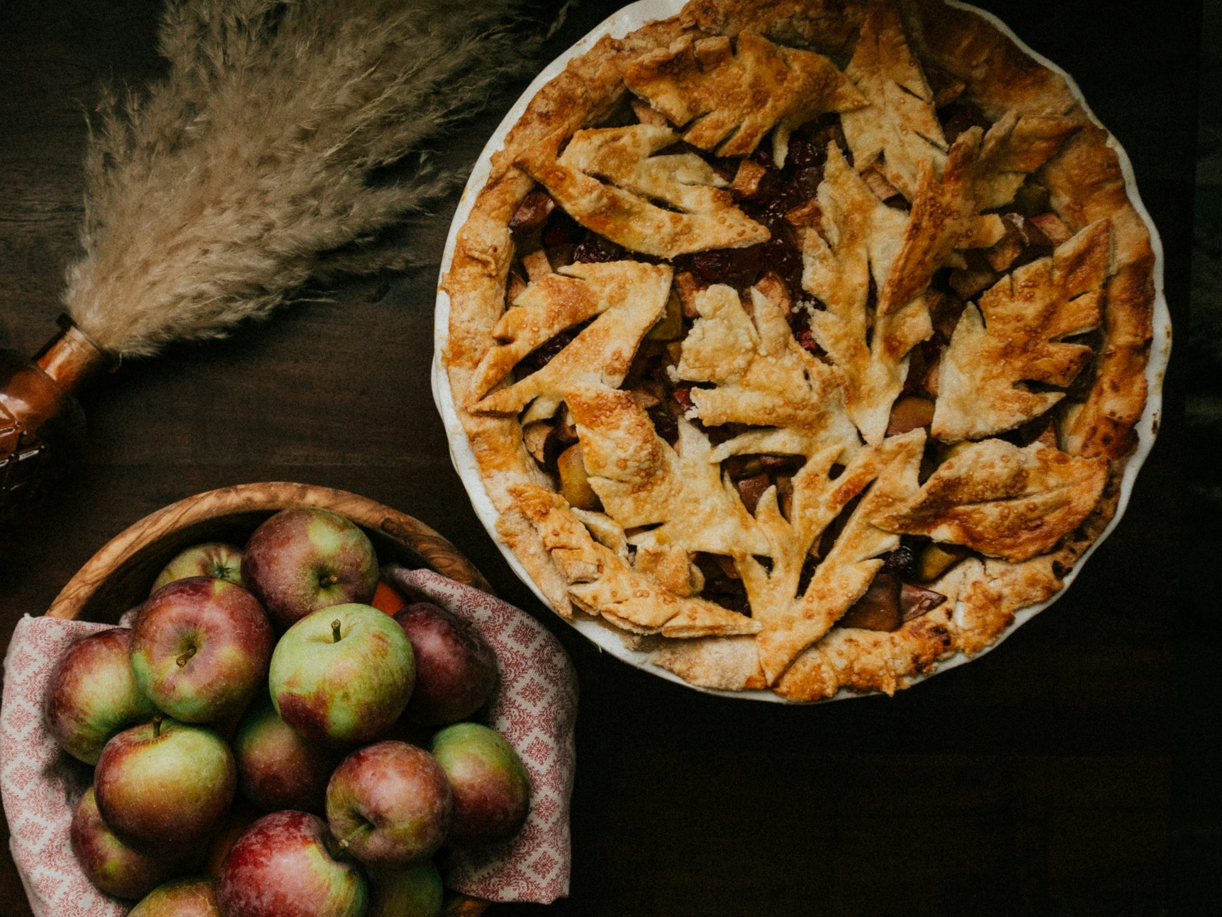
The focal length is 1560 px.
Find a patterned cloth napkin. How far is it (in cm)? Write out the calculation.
Pixel: (477, 875)
Endpoints: (2, 797), (569, 738)
Size in pixels = √((569 - 2)² + (797 - 738)²) = 570 px
Actual size ≈ 22.6 cm
Depth = focal length · actual size / size in pixels = 1560 · 22.6 / 570 = 61.9 cm
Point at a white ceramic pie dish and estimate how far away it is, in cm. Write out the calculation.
Pixel: (480, 177)
Endpoints: (444, 274), (1163, 378)
Size in pixels = √((1163 - 444)² + (378 - 274)²) = 726 px
Actual size ≈ 28.0 cm
Depth = focal length · actual size / size in pixels = 1560 · 28.0 / 726 = 60.2 cm
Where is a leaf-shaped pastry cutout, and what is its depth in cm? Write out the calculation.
Pixel: (855, 291)
Endpoints: (834, 144), (880, 437)
Size in pixels = √((880 - 834)² + (437 - 144)²) = 297 px
Actual size ≈ 11.5 cm
Depth = focal length · actual size / size in pixels = 1560 · 11.5 / 297 = 60.4 cm
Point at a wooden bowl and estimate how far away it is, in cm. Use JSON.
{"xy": [236, 524], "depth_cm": 62.9}
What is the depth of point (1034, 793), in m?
0.699
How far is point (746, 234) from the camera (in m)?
0.607
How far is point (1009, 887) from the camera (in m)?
0.701
